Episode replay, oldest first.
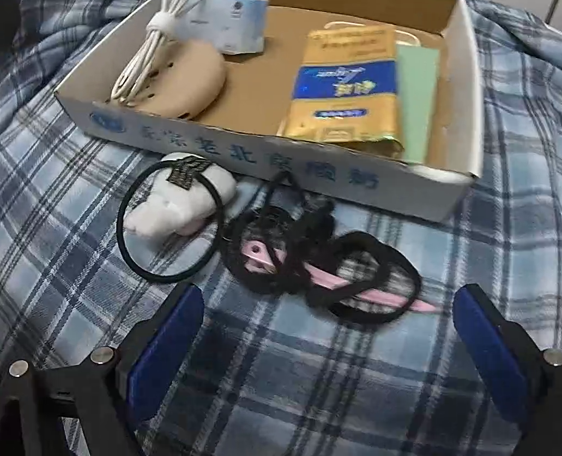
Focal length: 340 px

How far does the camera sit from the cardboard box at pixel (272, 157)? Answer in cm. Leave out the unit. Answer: 14.4
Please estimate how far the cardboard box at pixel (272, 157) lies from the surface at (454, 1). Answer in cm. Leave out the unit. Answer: 19.8
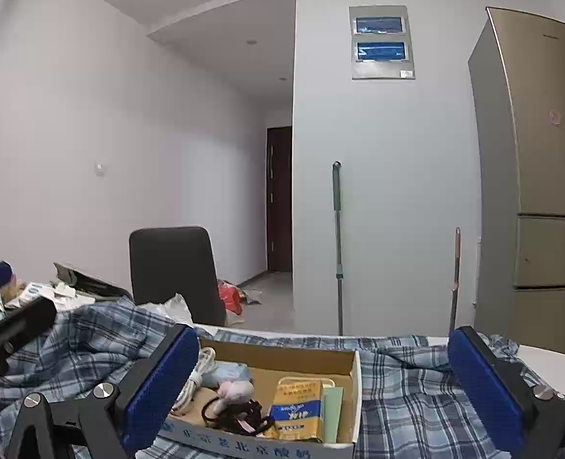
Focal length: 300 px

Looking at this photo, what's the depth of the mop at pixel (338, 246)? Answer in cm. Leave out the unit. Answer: 143.6
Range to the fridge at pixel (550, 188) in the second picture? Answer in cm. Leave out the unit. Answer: 68.9
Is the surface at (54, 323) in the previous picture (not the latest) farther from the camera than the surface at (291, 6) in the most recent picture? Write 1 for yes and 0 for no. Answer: 0
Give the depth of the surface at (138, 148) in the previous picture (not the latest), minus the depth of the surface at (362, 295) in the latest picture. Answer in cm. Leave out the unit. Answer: -122.8
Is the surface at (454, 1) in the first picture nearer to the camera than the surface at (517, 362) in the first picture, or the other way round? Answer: surface at (517, 362) in the first picture
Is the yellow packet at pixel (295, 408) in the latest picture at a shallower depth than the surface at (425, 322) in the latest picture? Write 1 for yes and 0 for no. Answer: 1
